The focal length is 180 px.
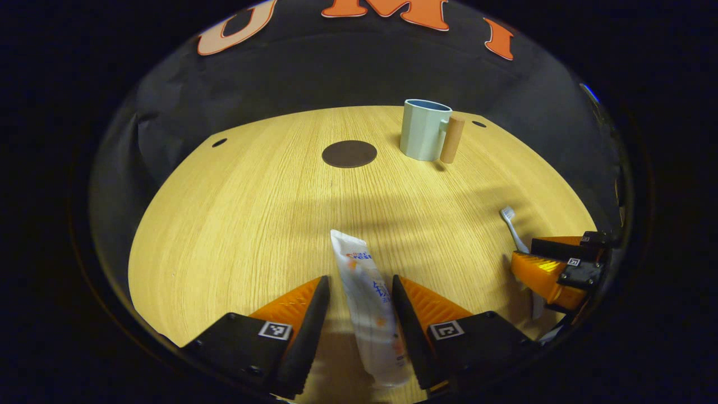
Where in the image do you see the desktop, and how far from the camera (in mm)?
(235,213), 212 mm

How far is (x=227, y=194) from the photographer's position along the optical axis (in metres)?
0.238

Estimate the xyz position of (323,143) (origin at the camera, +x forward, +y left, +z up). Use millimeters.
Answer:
(330, 70, 141)

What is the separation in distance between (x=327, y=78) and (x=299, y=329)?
590 millimetres

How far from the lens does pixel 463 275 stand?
15.1 cm

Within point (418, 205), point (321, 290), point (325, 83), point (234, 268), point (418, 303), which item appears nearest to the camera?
point (418, 303)

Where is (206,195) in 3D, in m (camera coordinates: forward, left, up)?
(0.241, 0.281, 0.022)

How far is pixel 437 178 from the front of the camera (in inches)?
9.92

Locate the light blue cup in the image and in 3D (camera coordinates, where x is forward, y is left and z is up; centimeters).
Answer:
[422, 131], at (24.2, -9.7, 13.1)

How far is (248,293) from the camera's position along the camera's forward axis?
139mm

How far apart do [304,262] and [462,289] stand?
164 mm

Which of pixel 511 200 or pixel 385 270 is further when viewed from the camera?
pixel 511 200

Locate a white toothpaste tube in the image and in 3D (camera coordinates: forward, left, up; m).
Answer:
(367, 303), at (0.121, -0.007, -0.086)

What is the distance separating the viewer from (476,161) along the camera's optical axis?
290 mm

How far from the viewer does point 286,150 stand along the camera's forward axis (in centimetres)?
32.0

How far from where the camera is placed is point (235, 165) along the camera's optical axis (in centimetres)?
29.8

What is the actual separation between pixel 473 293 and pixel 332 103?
613 mm

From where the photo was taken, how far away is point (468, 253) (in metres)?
0.167

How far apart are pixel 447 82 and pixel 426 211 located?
56.7cm

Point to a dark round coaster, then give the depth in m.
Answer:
[348,154], 0.295 m

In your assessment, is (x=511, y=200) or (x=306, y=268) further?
(x=511, y=200)
